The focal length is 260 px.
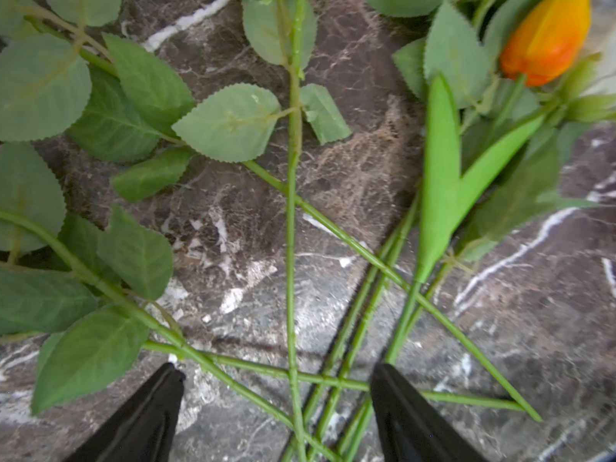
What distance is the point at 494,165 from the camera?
0.17 metres

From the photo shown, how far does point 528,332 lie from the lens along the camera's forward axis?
234 millimetres

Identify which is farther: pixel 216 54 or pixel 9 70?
pixel 216 54

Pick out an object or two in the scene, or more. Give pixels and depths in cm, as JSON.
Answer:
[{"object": "crossed stems", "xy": [291, 240], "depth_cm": 14.8}]

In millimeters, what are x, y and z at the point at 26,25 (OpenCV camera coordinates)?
(-119, -81, 94)

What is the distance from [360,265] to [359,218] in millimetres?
30

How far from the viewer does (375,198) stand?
0.601ft

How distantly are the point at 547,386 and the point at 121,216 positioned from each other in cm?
34.3

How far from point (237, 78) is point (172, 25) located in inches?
1.71

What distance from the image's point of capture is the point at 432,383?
0.21 metres

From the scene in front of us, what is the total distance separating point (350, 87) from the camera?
170 millimetres

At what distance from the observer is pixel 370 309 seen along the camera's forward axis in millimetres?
184

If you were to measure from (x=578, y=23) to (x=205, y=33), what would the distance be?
201 millimetres

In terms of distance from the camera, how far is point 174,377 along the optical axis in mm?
77

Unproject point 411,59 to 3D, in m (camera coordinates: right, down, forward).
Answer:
(0.060, -0.095, 0.161)

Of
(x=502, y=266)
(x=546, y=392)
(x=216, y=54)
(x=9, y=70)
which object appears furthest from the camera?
(x=546, y=392)

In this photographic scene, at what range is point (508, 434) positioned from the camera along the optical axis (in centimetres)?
23.9

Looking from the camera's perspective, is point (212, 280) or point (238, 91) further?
point (212, 280)
